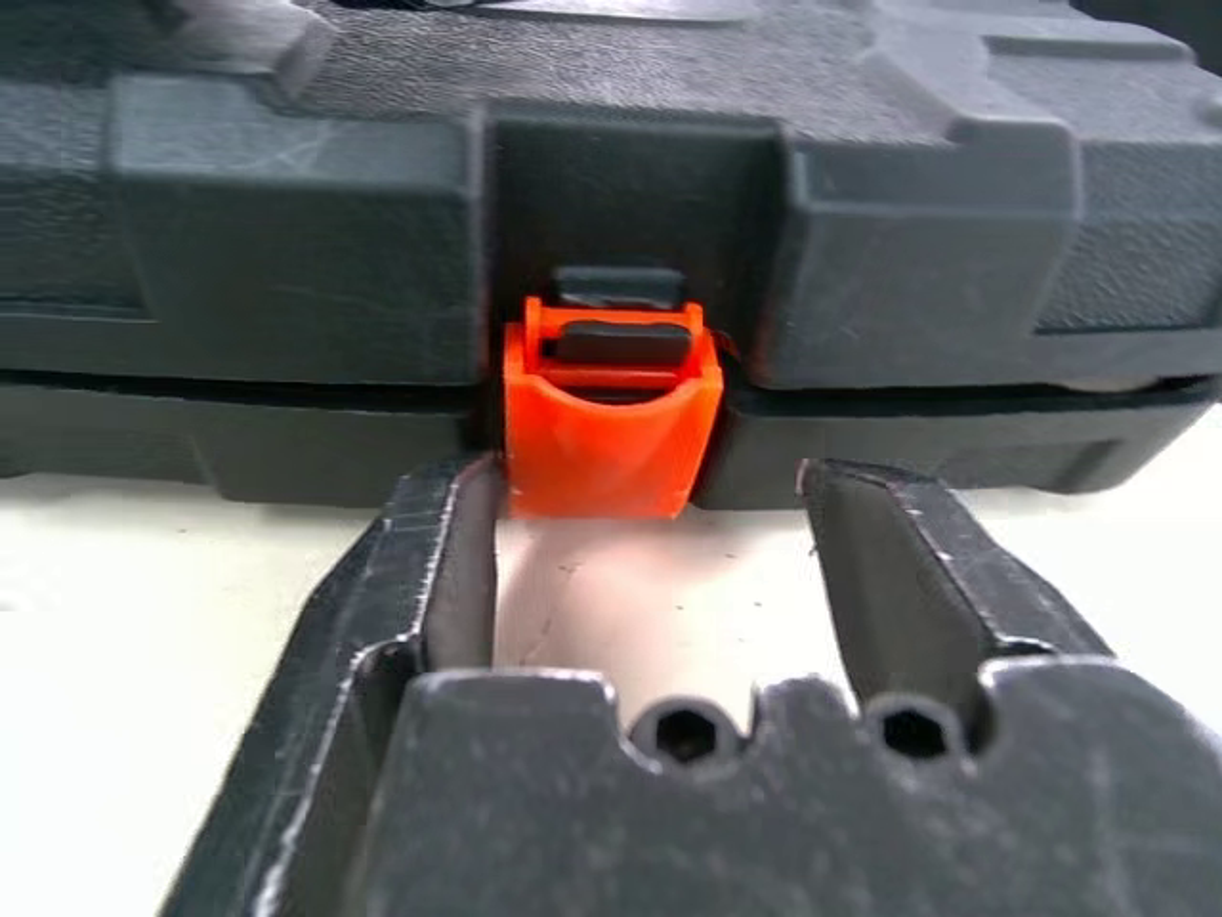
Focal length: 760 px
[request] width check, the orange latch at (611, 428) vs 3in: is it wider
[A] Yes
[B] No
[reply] [B] No
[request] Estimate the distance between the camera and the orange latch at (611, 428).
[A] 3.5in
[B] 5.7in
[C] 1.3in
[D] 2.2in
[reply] [A] 3.5in
